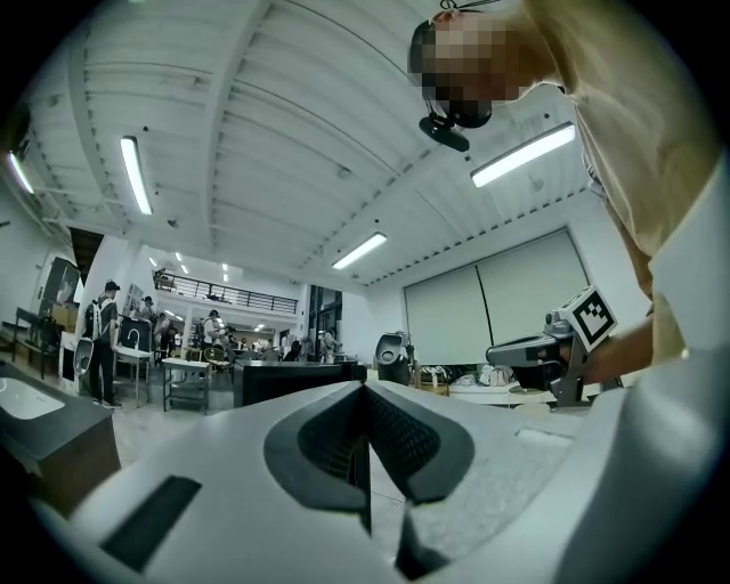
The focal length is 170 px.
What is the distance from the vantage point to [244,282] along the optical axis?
4719 millimetres

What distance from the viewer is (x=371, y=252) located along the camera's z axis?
3297mm

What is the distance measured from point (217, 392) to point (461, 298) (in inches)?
185.34

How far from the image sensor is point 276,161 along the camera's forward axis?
1.470 meters

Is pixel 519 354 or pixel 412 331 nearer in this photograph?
pixel 519 354

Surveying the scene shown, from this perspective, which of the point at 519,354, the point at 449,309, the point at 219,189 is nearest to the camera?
the point at 519,354

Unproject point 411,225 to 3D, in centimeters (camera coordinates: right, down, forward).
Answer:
(72.9, -104.9, 256.4)

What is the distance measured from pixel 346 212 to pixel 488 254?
2566 mm

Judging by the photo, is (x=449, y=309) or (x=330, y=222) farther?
(x=449, y=309)

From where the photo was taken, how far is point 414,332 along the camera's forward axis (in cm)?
371.5

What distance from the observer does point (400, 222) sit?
98.89 inches

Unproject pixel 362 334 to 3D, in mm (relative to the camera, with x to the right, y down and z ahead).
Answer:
(-71, 1187, 4700)

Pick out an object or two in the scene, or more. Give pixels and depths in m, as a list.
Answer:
- distant fridge (300, 382): 0.513 m

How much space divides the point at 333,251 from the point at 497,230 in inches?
118.76

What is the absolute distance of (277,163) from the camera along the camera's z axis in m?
1.499

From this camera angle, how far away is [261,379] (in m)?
0.431

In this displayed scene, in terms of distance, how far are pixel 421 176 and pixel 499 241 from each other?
6.670ft

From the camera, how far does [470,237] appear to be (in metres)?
2.846
